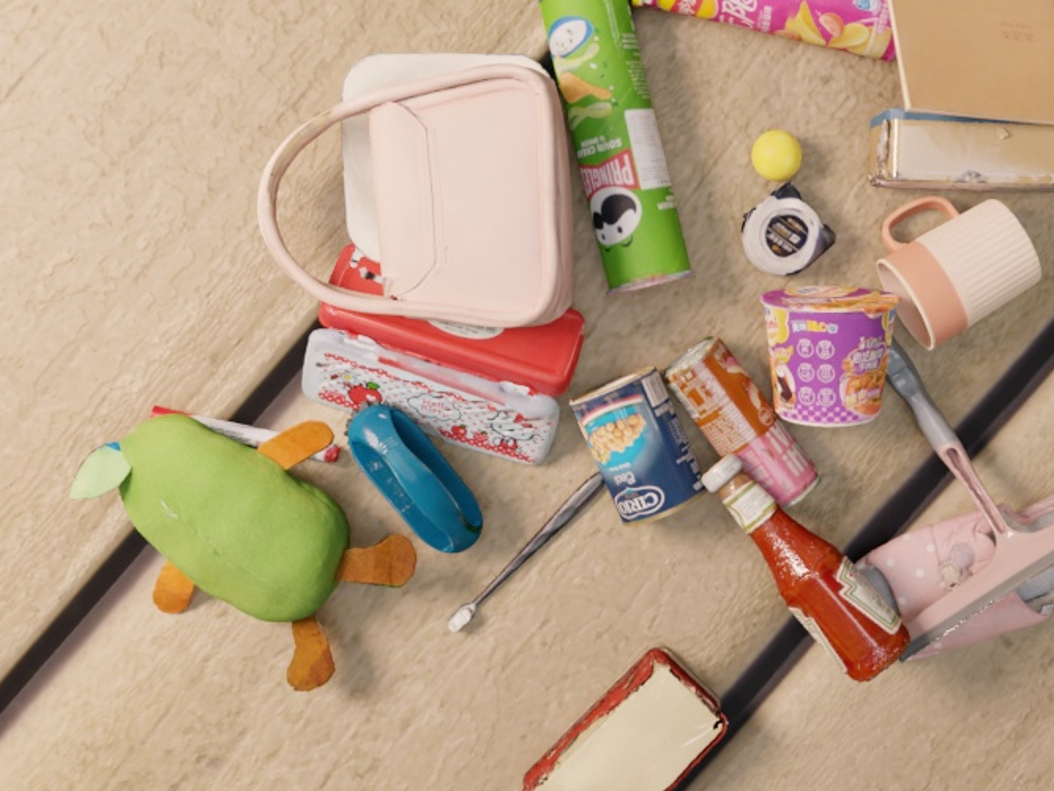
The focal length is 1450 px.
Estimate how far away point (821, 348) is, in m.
1.10
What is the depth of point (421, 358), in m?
1.10
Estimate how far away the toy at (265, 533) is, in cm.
111.5
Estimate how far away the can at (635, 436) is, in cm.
115.2
